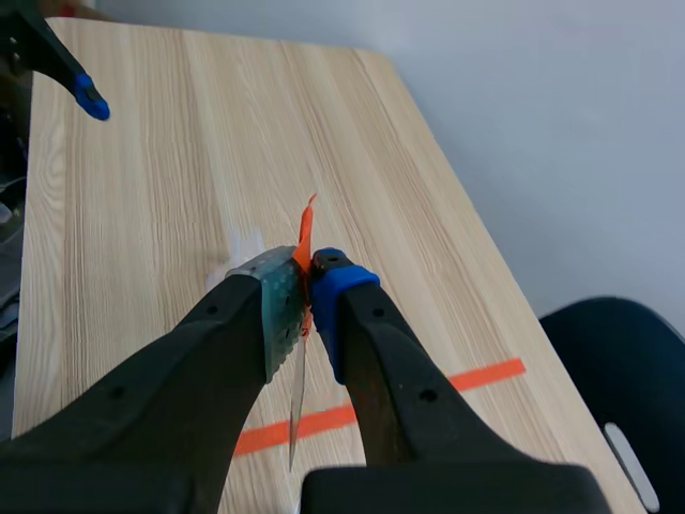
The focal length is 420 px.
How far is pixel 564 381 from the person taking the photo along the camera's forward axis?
543 mm

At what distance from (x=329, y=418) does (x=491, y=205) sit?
0.768m

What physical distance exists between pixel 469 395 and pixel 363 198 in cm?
30.0

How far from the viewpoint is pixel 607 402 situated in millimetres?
576

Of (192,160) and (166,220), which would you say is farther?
(192,160)

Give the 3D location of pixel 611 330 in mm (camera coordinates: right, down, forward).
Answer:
(360, 104, 569)

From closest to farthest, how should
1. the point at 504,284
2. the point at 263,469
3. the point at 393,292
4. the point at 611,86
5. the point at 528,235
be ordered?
the point at 263,469 → the point at 393,292 → the point at 504,284 → the point at 611,86 → the point at 528,235

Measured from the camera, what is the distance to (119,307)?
423mm

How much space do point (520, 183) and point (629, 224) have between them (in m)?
0.269

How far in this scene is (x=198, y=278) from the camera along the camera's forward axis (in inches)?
18.35

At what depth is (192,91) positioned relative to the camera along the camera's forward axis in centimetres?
62.0

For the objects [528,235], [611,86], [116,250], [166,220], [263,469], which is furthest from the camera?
[528,235]

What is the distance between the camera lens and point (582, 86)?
0.777m

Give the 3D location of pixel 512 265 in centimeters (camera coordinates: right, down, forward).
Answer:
(45.5, 2.8, 116.7)

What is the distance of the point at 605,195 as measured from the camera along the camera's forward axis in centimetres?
92.5

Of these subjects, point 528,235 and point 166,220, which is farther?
point 528,235

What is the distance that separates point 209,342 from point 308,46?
806 millimetres

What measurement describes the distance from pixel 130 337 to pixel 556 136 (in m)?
0.852

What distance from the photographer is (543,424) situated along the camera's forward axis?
500mm

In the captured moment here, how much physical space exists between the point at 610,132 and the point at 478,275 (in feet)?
1.595

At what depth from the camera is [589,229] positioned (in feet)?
3.292

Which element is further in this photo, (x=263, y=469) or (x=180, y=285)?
(x=180, y=285)

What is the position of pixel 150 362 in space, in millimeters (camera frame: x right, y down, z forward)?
(-33, 18, 70)
